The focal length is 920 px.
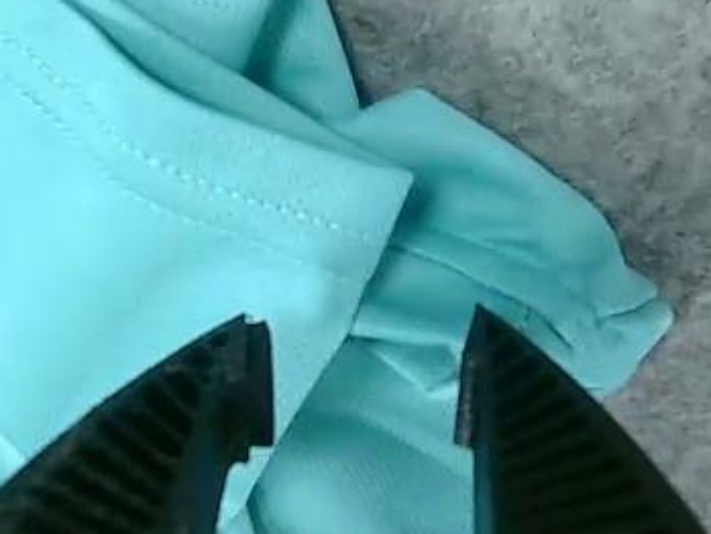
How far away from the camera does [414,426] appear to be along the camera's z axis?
0.617 ft

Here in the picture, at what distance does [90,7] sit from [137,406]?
0.061 metres

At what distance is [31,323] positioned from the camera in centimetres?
16.5

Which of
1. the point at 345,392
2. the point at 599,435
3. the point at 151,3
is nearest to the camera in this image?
the point at 599,435

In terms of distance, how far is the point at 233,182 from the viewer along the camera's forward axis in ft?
0.462

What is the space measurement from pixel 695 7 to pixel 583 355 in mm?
64

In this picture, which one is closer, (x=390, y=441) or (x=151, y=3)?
(x=151, y=3)

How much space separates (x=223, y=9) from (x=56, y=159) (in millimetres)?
39

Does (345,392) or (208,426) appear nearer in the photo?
(208,426)

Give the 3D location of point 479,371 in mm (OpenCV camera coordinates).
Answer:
(16, 13, 118)

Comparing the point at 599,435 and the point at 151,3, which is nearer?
the point at 599,435

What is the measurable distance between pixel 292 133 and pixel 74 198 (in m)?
0.040

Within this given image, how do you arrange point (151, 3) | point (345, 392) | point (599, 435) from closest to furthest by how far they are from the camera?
1. point (599, 435)
2. point (151, 3)
3. point (345, 392)

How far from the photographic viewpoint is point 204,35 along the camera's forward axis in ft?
0.447

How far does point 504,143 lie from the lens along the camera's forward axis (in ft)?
0.479

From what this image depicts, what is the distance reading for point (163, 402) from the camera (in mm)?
112

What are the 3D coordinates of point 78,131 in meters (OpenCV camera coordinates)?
(-0.043, -0.021, 0.143)

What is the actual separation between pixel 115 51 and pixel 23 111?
0.074ft

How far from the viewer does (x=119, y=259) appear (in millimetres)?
154

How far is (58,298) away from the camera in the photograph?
162 mm

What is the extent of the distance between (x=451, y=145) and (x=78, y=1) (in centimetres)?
6.1

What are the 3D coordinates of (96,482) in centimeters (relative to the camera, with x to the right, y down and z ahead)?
(-2.7, 2.3, 9.9)

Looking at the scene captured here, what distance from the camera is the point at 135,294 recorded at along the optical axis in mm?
156
